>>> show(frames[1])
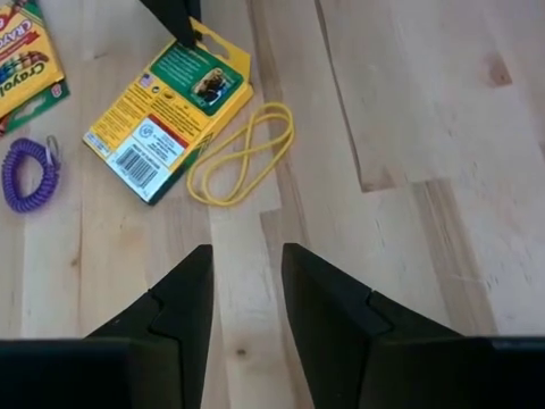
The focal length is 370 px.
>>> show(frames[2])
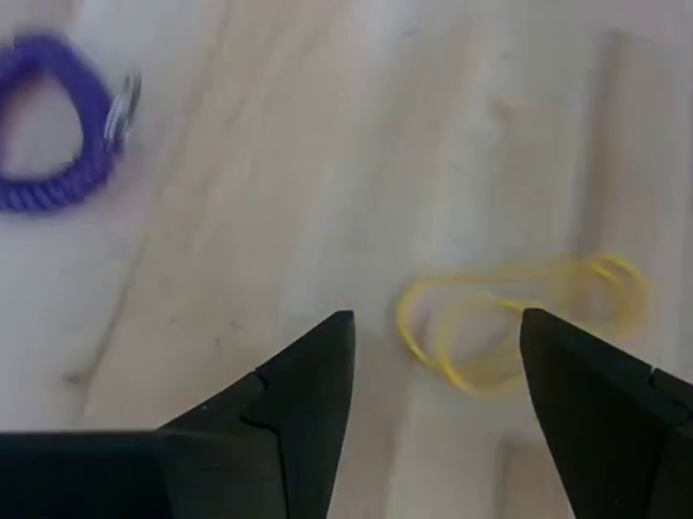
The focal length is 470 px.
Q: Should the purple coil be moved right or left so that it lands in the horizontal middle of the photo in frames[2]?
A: right
